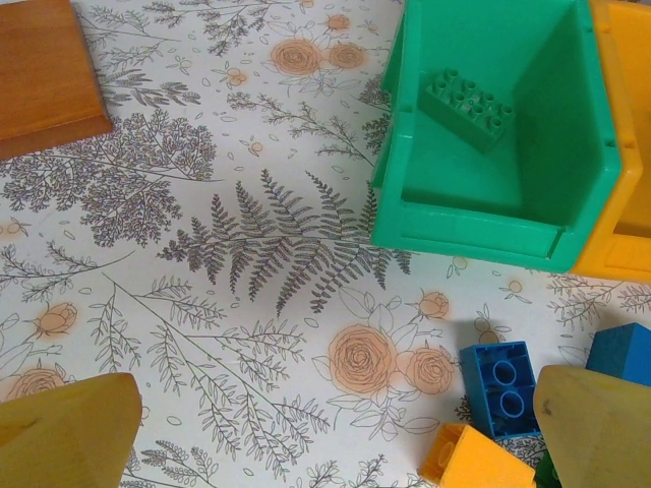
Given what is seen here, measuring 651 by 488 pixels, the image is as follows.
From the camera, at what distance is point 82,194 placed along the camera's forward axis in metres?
0.254

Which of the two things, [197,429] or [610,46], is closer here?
[197,429]

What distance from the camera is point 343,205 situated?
27.0cm

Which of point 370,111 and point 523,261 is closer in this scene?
point 523,261

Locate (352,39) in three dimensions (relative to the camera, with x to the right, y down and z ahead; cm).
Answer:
(2.0, -17.4, 33.3)

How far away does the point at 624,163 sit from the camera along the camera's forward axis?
8.10 inches

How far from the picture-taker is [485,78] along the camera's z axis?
31.4 cm

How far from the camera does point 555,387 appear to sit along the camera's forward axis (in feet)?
0.280

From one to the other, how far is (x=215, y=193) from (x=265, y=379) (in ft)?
0.407

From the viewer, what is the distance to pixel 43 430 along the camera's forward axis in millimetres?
67

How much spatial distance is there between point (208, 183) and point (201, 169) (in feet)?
0.040

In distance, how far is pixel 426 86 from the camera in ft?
1.012

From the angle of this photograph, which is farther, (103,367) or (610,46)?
(610,46)

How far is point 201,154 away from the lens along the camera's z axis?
27.4cm

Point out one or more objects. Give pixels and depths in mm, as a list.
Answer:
- orange brick (478, 463): 187 mm
- blue brick (500, 386): 217 mm
- green brick (468, 97): 291 mm

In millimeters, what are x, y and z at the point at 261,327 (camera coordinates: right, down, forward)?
(-39, 49, 233)

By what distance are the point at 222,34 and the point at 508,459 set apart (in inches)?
13.78

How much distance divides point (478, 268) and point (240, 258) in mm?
155
